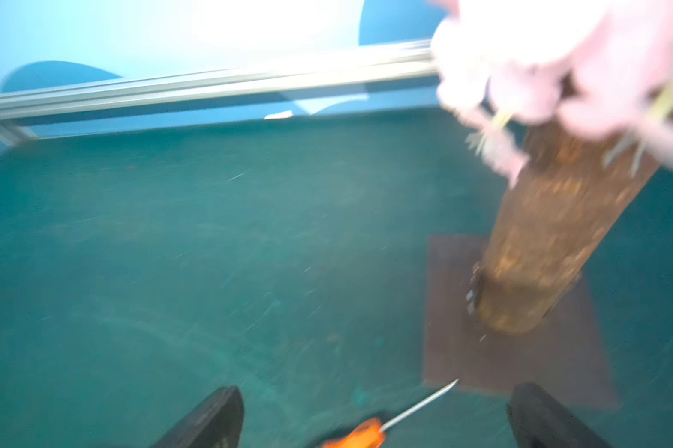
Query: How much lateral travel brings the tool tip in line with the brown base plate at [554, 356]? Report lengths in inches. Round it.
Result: Looks like 6 in right.
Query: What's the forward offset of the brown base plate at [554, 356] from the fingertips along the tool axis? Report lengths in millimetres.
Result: 119 mm.
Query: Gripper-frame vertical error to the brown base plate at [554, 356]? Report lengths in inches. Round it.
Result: Move the gripper 4 in down.
